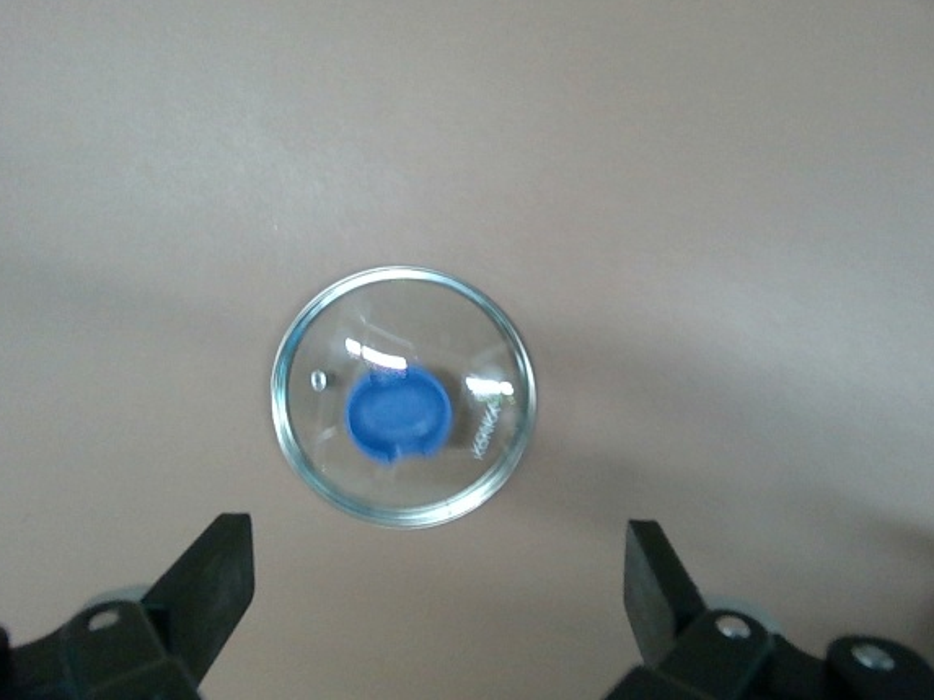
Projected onto the approach axis, the distance from the fingertips to the lid at x=403, y=389 comes to 206 mm.
In the photo, the lid at x=403, y=389 is found to the left of the gripper.
